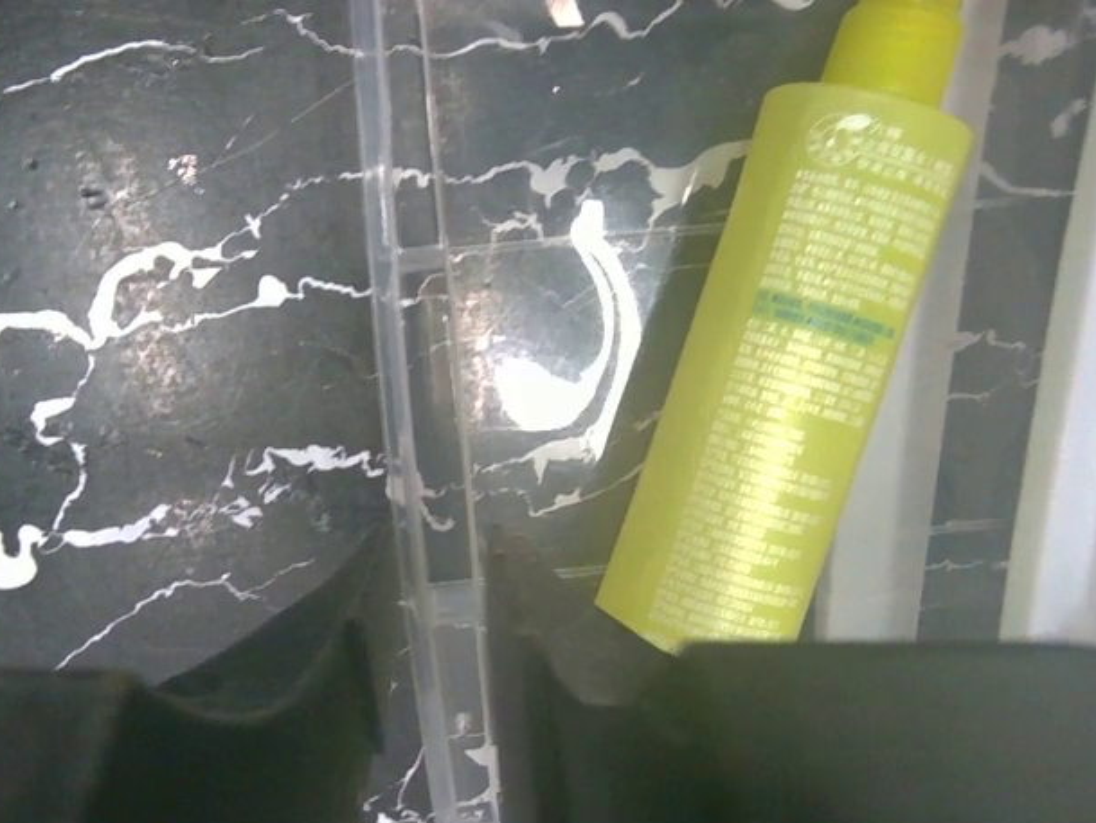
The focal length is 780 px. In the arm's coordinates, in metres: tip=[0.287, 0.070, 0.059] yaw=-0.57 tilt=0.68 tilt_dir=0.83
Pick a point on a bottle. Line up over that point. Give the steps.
Bottle: pixel (861, 152)
Where the gripper would land: (416, 479)
Gap right in the picture ≈ 0.081 m
Gap up in the picture ≈ 0.072 m
Picture right, in the arm's axes = (cos(yaw), sin(yaw)) = (cos(-0.57), sin(-0.57)) = (0.842, -0.540)
Picture up, in the arm's axes = (-sin(yaw), cos(yaw)) = (0.540, 0.842)
Move = gap right × picture right + gap up × picture up = 0.081 × (0.842, -0.540) + 0.072 × (0.540, 0.842) = (0.107, 0.017) m
New position = tip + move = (0.287, 0.070) + (0.107, 0.017) = (0.394, 0.087) m
Distance to move = √(0.107² + 0.017²) = 0.108 m
Lined up before the move (within 0.02 m)? 0.108 ≥ 0.02, so no
